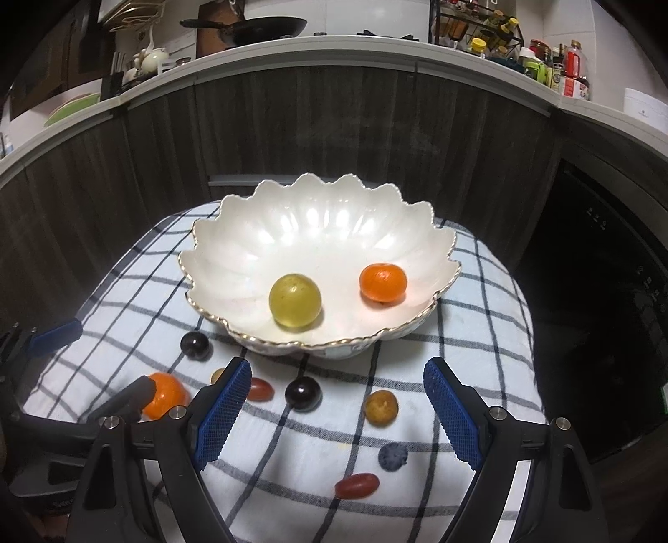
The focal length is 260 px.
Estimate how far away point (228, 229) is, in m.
0.29
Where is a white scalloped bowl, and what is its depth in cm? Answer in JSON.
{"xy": [259, 250], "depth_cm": 31.6}
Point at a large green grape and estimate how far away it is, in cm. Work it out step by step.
Pixel: (295, 308)
Edges: (269, 305), (321, 301)
Span in pixels = √((321 - 269)² + (305 - 301)²) = 52 px
Physical span ≈ 4.6 cm
Distance = focal length × physical span / span in pixels = 260 × 4.6 / 52 = 23.0 cm
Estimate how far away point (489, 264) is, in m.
0.32
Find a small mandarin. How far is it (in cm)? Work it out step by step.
Pixel: (382, 282)
Edges: (359, 282), (407, 282)
Span in pixels = 407 - 359 = 48 px
Physical span ≈ 4.6 cm
Distance = focal length × physical span / span in pixels = 260 × 4.6 / 48 = 24.9 cm
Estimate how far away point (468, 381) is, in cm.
19.7
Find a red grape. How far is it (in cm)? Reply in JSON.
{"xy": [357, 485], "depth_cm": 13.1}
